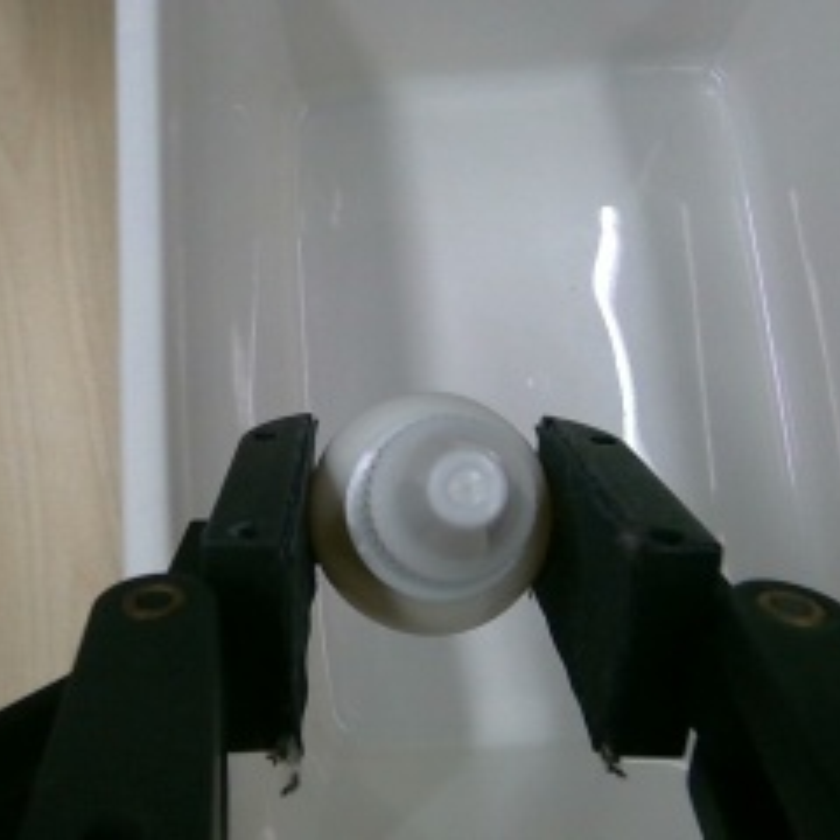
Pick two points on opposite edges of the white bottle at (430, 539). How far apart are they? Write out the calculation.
Real size ≈ 2.8 cm
Endpoints: (430, 397), (430, 631)
Size in the image = 631 - 397 = 234 px
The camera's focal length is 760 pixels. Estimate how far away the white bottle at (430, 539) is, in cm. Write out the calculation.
Depth = focal length · real size / size in the image = 760 · 2.8 / 234 = 9.1 cm
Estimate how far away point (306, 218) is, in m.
0.260
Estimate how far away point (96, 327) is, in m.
0.259
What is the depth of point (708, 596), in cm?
7.2
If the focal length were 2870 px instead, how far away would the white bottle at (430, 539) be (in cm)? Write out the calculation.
Depth = focal length · real size / size in the image = 2870 · 2.8 / 234 = 34.3 cm
